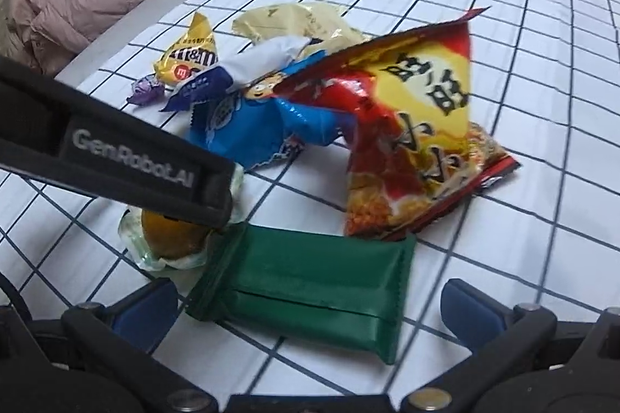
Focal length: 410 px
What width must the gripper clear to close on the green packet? 4.4 cm
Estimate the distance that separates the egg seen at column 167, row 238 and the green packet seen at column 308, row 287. 6.9 cm
